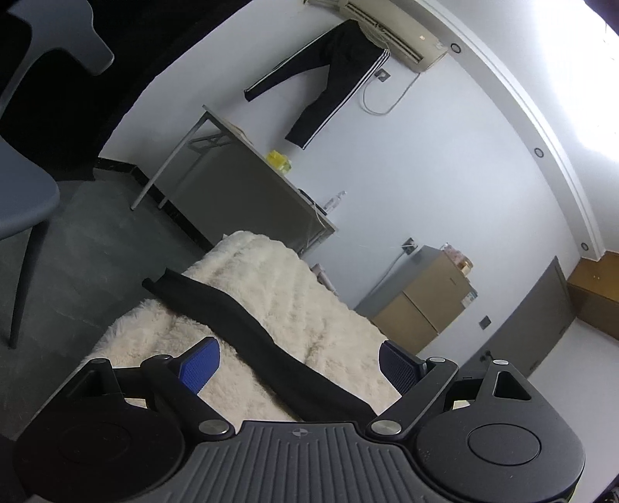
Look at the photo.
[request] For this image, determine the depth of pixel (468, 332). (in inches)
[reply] 75.0in.
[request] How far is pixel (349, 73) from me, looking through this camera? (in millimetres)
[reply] 1440mm.
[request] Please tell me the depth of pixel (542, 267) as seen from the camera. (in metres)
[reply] 1.767m.
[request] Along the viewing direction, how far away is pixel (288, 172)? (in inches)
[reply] 66.7in.
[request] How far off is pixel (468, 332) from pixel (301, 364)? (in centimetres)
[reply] 197.2cm.
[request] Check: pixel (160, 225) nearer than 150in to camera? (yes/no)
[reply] Yes.
